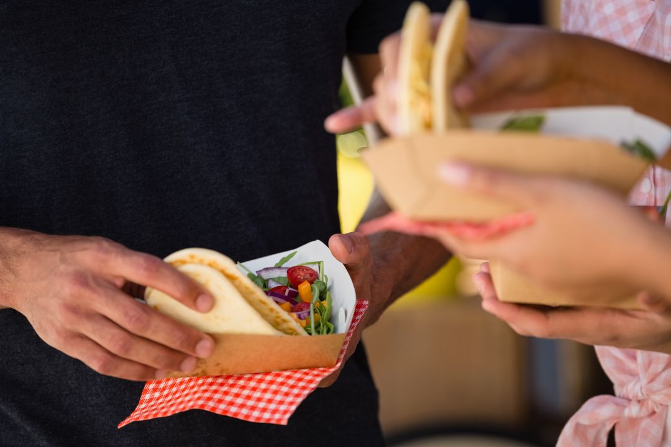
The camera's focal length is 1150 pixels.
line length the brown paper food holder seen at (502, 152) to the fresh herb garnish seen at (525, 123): 2.2 inches
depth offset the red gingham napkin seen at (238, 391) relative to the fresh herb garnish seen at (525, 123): 7.5 inches
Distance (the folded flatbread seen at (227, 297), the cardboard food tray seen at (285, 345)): 2.5 inches
